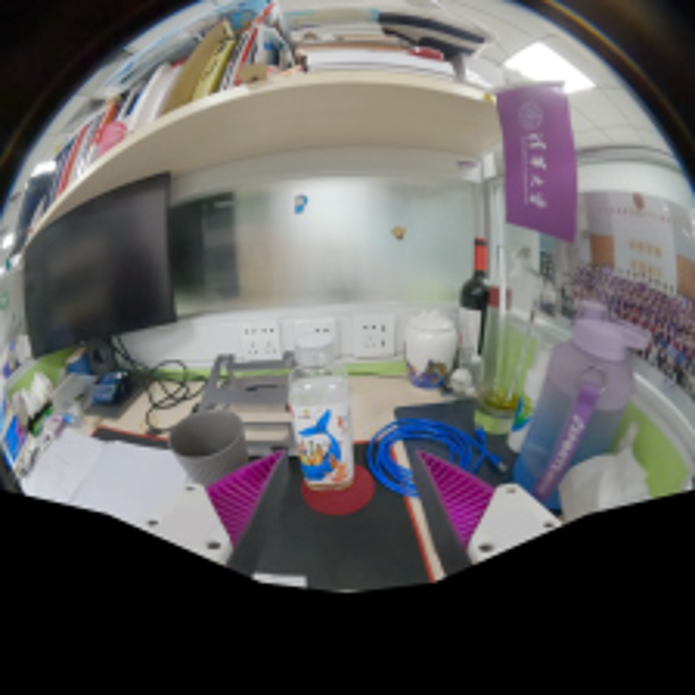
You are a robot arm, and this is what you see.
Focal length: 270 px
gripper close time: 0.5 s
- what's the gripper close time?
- The gripper close time is 0.5 s.
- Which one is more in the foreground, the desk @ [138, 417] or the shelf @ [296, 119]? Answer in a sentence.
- It's the shelf.
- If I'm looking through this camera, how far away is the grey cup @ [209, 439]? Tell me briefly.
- Roughly 0.269 metres.
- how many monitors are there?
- one
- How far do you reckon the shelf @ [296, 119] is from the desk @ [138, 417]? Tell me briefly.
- Roughly 0.604 metres in a straight line.
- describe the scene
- A gripper with magenta fingers faces a clear bottle on a busy office desk, with a monitor to the left and a shelf of books above.
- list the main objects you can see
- monitor, books, cup, bottles, blue cable, purple pennant, papers
